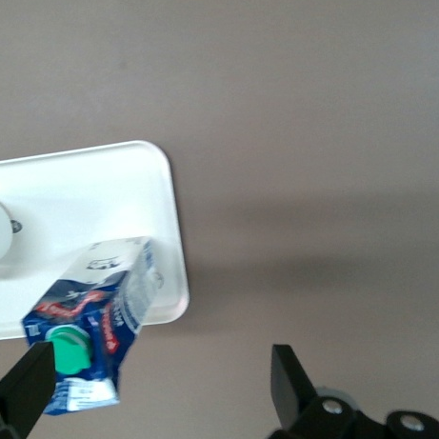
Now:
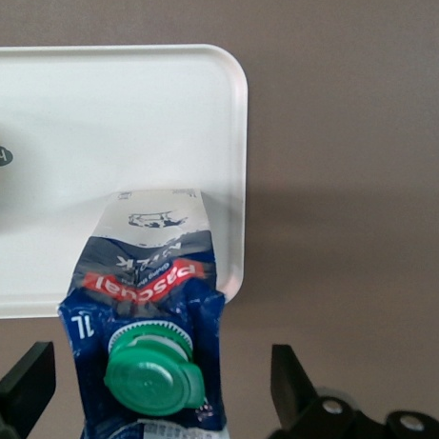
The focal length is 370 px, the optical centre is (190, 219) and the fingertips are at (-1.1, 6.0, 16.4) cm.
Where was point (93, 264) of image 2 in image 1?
[51, 297]
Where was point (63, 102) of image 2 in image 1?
[50, 188]
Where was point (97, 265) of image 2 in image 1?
[53, 297]
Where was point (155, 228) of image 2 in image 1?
[103, 269]
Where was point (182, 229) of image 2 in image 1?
[115, 269]
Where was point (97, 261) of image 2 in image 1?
[54, 295]
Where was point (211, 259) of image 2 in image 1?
[112, 289]
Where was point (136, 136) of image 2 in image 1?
[100, 205]
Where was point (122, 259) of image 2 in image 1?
[71, 292]
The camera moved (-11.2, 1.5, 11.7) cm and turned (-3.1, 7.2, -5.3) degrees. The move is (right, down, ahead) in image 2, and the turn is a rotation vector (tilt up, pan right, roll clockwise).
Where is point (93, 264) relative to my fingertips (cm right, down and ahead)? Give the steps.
Same point in image 1: (51, 297)
Lens distortion: small
Corrected for the turn = (51, 297) rotated by (3.1, -7.2, 5.3) degrees = (-10, 264)
Parallax in x = -10 - 93 = -103 px
Pixels from centre = -10 - 190 = -200 px
Depth = (focal length · move right - pixels from centre · move ahead) / parallax = (370 · (-11.2) - (-200) · 11.7) / (-103) = (-4144 - (-2340)) / (-103) = -1804 / (-103) = 17.5 cm
Right of the camera = (x - centre x) · depth / focal length = (93 - 190) · 17.5 / 370 = -4.6 cm
Down from the camera = (y - centre y) · depth / focal length = (264 - 219) · 17.5 / 370 = 2.1 cm
From the fingertips = (right, down, depth) - fingertips = (-4.6, 2.1, 17.5) - (-1.1, 6.0, 16.4) = (-3.5, -3.9, 1.1) cm
Between the fingers? no
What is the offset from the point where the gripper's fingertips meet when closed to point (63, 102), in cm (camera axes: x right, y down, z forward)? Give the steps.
Same point in image 1: (50, 188)
Lens distortion: small
Corrected for the turn = (50, 188) rotated by (3.1, -7.2, 5.3) degrees = (-3, 149)
Parallax in x = -3 - 63 = -66 px
Pixels from centre = -3 - 190 = -193 px
Depth = (focal length · move right - pixels from centre · move ahead) / parallax = (370 · (-11.2) - (-193) · 11.7) / (-66) = (-4144 - (-2258.1)) / (-66) = -1885.9 / (-66) = 28.6 cm
Right of the camera = (x - centre x) · depth / focal length = (63 - 190) · 28.6 / 370 = -9.8 cm
Down from the camera = (y - centre y) · depth / focal length = (102 - 219) · 28.6 / 370 = -9.0 cm
From the fingertips = (right, down, depth) - fingertips = (-9.8, -9.0, 28.6) - (-1.1, 6.0, 16.4) = (-8.7, -15.0, 12.2) cm
Between the fingers? no
